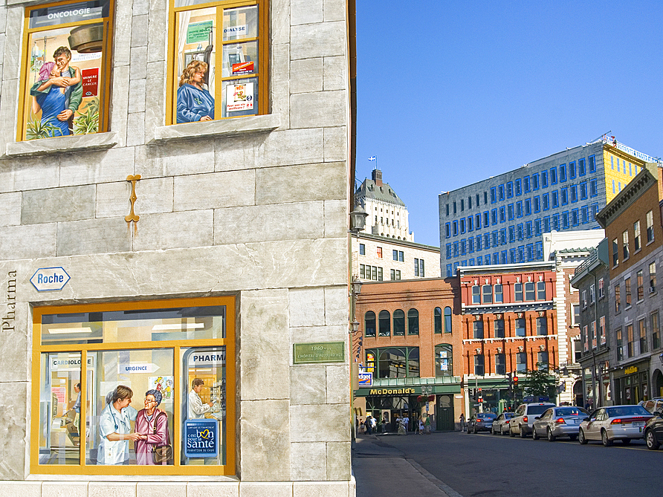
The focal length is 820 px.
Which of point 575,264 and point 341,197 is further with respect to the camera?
point 575,264

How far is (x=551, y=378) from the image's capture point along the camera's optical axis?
74.3 m

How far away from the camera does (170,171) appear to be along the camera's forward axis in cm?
1076

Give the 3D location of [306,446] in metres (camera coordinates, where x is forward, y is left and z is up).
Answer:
(9.77, 0.30, -2.34)

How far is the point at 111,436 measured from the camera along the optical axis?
10552mm

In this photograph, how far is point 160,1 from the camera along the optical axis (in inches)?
442

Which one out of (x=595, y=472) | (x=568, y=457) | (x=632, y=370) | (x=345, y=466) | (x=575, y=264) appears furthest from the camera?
(x=575, y=264)

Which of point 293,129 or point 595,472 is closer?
point 293,129

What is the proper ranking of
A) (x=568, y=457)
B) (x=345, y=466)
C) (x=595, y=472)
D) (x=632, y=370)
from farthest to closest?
(x=632, y=370), (x=568, y=457), (x=595, y=472), (x=345, y=466)

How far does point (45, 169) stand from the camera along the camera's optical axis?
11.2 metres

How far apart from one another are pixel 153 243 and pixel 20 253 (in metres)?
1.90

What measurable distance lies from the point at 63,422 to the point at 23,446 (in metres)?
0.55

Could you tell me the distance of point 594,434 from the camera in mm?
29146

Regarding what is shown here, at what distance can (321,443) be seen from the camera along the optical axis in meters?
9.74

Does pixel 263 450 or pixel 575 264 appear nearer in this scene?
pixel 263 450

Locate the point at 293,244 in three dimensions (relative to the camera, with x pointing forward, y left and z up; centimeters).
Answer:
(1016, 46, 5)

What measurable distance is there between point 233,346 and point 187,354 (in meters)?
0.62

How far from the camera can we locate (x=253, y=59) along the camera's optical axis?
1103 centimetres

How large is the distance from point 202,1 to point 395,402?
6974cm

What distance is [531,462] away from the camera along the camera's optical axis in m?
21.3

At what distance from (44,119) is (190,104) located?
2.17 m

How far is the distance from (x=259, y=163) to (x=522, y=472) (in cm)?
1148

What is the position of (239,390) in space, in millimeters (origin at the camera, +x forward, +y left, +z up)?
(10099, 1124, -1739)
